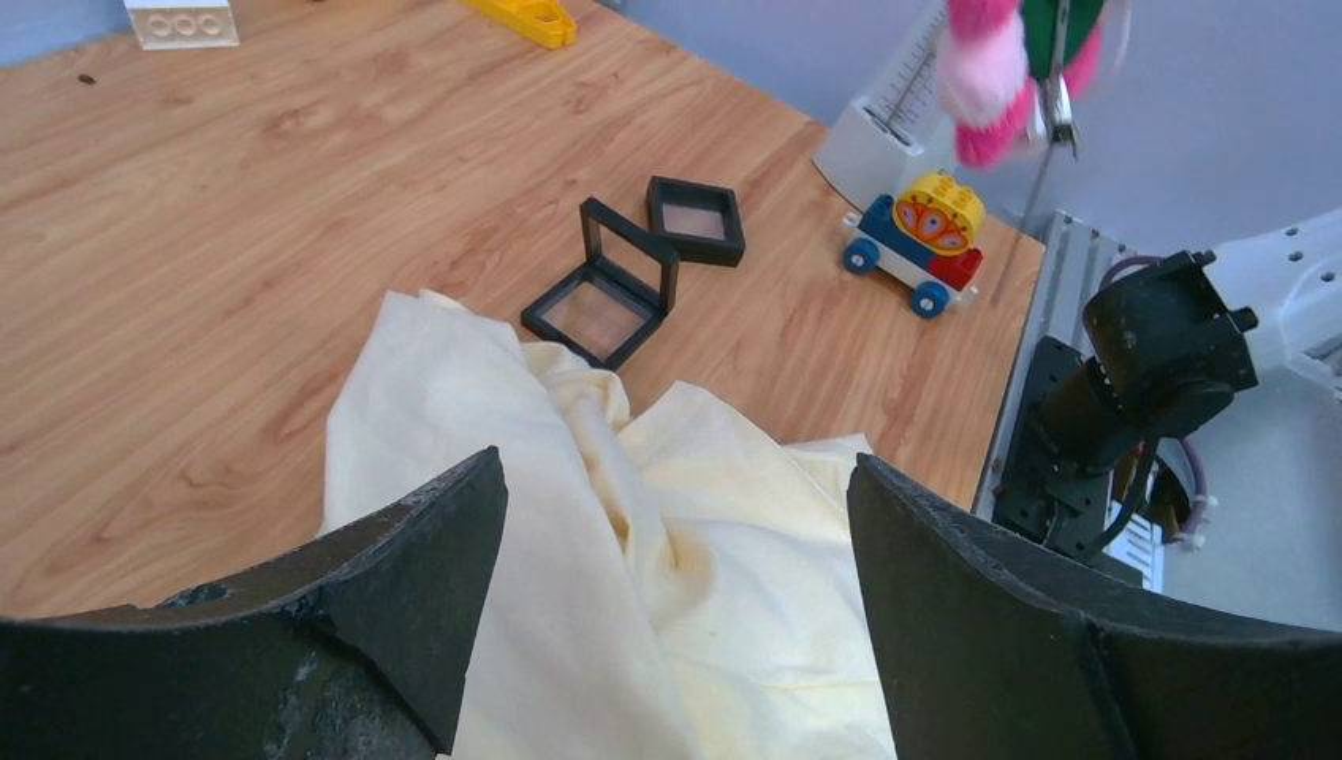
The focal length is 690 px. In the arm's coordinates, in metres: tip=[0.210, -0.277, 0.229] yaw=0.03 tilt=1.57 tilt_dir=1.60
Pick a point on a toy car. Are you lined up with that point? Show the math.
Toy car: pixel (915, 230)
Where the gripper would land, going straight down: (617, 613)
Offset right in the picture ≈ 0.217 m
Offset up in the picture ≈ 0.337 m
Picture right, in the arm's axes = (cos(yaw), sin(yaw)) = (cos(0.03), sin(0.03)) = (1.000, 0.030)
Picture up, in the arm's axes = (-sin(yaw), cos(yaw)) = (-0.030, 1.000)
Move = offset right × picture right + offset up × picture up = 0.217 × (1.000, 0.030) + 0.337 × (-0.030, 1.000) = (0.207, 0.344) m
New position = tip + move = (0.210, -0.277) + (0.207, 0.344) = (0.417, 0.067) m
Length of the move = √(0.207² + 0.344²) = 0.401 m
Lined up (within 0.02 m)? 0.401 ≥ 0.02, so no
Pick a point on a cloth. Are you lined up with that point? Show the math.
Cloth: pixel (673, 645)
Where the gripper would land, going straight down: (617, 613)
Offset right in the picture ≈ 0.021 m
Offset up in the picture ≈ -0.005 m
Picture right, in the arm's axes = (cos(yaw), sin(yaw)) = (cos(0.03), sin(0.03)) = (1.000, 0.030)
Picture up, in the arm's axes = (-sin(yaw), cos(yaw)) = (-0.030, 1.000)
Move = offset right × picture right + offset up × picture up = 0.021 × (1.000, 0.030) + (-0.005) × (-0.030, 1.000) = (0.021, -0.004) m
New position = tip + move = (0.210, -0.277) + (0.021, -0.004) = (0.231, -0.281) m
Length of the move = √(0.021² + (-0.004)²) = 0.021 m
Lined up (within 0.02 m)? 0.021 ≥ 0.02, so no
